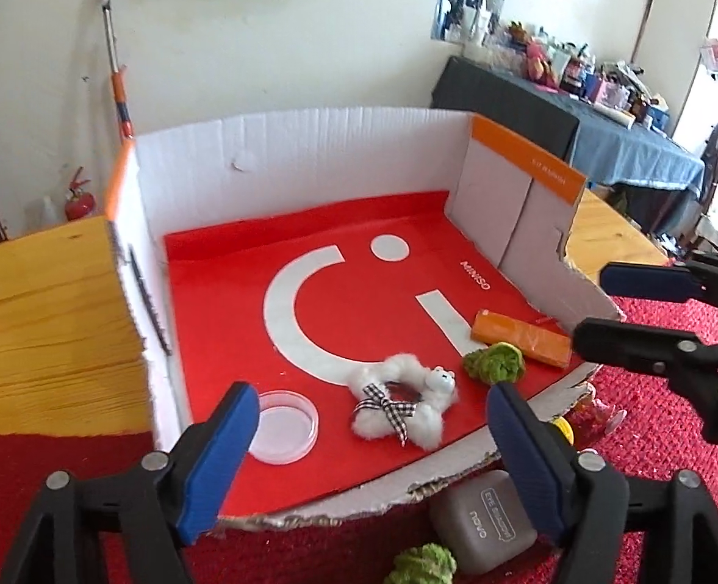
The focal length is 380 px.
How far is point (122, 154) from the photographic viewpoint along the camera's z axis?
17.9 cm

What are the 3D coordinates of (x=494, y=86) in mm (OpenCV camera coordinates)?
(429, -660, 1021)

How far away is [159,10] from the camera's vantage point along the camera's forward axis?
761mm

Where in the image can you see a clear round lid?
[283,427]

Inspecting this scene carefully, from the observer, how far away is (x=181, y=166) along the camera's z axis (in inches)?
8.83

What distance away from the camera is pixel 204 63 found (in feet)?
3.12

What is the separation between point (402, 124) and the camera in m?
0.28

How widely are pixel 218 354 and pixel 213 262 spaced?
0.283ft

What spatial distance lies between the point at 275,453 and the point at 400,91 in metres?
1.41

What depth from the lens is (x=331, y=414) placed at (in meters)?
0.20

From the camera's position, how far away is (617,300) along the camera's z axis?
0.31 meters

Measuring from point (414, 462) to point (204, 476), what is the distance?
0.434 ft

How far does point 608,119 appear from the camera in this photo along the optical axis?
984 mm

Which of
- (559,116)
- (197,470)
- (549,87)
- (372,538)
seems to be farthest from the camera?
(549,87)

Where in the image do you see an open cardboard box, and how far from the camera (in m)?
(311,158), 0.271 m

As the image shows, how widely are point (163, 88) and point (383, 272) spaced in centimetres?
111.0

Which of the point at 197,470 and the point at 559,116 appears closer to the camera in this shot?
the point at 197,470

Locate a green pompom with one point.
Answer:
(494, 363)

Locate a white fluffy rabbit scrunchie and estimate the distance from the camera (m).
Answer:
(402,409), 0.184 m

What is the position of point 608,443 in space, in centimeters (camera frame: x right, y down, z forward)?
(16.7, 10.3, 19.8)

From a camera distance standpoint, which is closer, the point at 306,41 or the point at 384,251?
the point at 384,251

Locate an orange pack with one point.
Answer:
(521, 338)

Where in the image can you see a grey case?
(485,522)
